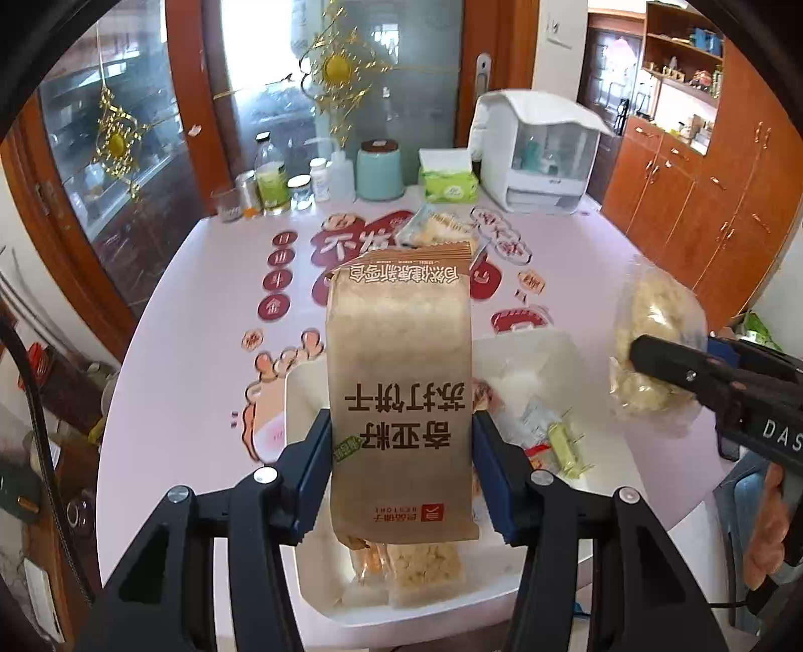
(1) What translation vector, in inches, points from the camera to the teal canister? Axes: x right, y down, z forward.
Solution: (-1.6, -14.5, 23.8)
